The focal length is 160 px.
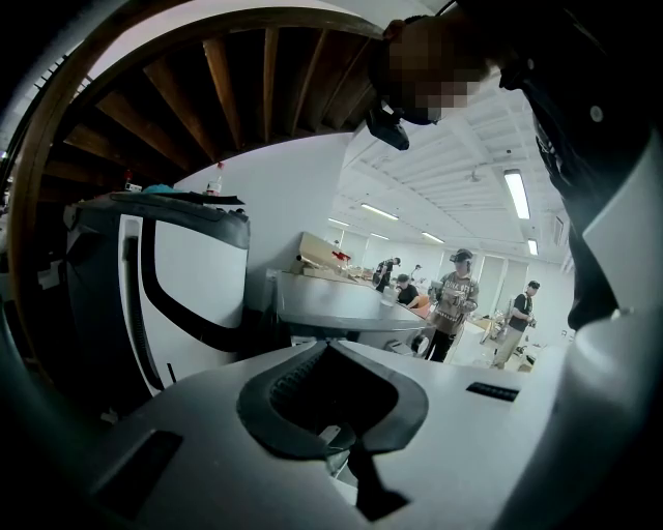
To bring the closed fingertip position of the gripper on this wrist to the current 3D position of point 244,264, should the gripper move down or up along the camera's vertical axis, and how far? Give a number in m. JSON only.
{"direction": "up", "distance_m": 0.061}

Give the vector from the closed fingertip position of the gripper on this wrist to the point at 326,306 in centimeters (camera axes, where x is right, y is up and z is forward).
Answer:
(-1.2, -7.2, 36.4)

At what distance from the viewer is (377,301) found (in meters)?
0.68

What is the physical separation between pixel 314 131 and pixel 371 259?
14.873 feet

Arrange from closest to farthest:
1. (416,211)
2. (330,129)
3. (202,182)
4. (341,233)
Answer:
(202,182) < (330,129) < (416,211) < (341,233)

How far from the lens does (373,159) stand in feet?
7.22

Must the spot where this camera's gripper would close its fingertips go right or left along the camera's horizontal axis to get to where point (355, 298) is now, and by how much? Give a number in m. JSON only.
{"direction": "right", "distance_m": 0.109}

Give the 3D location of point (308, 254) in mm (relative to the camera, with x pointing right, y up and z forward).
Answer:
(-210, 131, 1623)

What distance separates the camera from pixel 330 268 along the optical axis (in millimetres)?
1301

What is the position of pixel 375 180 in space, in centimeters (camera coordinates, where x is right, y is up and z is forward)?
(84.2, 153.7, 252.2)

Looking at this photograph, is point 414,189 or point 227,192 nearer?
point 227,192

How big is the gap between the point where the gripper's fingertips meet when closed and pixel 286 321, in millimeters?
251

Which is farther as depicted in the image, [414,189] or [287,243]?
[414,189]

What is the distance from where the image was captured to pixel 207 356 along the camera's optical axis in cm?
37.1

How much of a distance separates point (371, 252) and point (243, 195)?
4.69 meters

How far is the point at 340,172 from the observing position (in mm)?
1727

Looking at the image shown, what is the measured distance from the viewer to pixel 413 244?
5.22 meters

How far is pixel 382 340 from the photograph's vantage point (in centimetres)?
40.5

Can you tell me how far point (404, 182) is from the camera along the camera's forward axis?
2.61 m

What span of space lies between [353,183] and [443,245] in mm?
3962

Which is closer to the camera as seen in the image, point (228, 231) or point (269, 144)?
point (228, 231)

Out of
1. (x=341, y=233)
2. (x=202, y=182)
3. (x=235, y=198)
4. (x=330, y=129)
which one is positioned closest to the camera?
(x=235, y=198)

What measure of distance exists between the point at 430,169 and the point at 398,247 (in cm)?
360.9

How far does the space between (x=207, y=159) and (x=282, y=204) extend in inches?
35.06

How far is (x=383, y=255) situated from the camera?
536.3 centimetres

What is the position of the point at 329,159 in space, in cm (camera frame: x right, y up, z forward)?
(2.0, 125.4, 162.7)

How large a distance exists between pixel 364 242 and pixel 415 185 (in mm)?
2821
